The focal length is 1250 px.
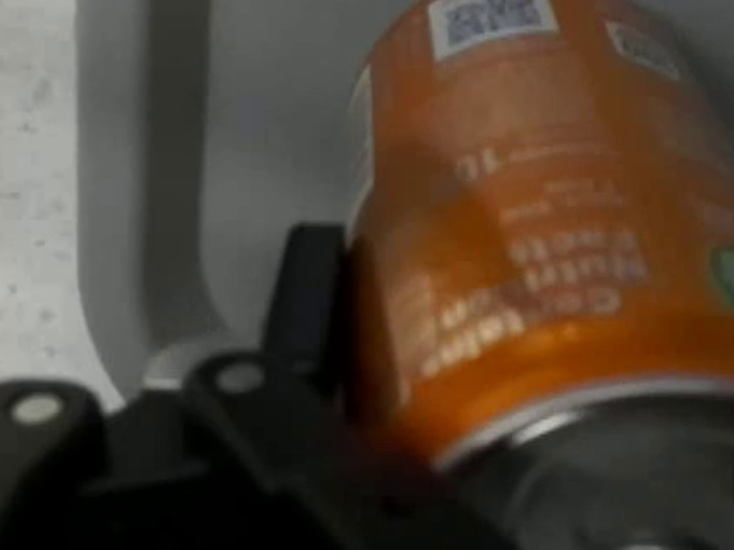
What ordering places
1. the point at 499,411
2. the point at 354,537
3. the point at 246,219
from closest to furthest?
the point at 354,537 → the point at 499,411 → the point at 246,219

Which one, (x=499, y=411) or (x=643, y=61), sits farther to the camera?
(x=643, y=61)

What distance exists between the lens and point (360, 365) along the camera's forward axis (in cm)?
14.3

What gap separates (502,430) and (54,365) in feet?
0.510

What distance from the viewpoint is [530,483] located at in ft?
0.418

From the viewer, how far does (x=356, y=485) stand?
0.100 meters

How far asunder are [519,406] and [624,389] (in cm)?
1.0

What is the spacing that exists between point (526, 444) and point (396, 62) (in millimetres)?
78

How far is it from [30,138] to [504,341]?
0.430 ft

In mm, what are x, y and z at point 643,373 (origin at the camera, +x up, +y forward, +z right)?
(-9, 122, 26)

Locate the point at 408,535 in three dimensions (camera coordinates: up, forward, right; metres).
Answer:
(-0.019, 0.093, 0.003)

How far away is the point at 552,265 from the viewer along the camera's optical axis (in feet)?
0.434

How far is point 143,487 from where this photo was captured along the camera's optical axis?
11.6 centimetres

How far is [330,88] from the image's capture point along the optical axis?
220 mm

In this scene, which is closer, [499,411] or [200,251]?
[499,411]

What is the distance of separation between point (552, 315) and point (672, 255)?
1.6 cm

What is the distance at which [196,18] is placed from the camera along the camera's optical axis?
210 millimetres

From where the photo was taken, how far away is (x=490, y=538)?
3.64 inches

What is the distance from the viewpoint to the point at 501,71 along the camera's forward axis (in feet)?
0.546

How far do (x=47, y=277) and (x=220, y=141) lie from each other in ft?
0.159

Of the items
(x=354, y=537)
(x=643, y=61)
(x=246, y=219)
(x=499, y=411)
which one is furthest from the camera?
(x=246, y=219)

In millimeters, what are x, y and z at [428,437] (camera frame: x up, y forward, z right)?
(-16, 126, 6)
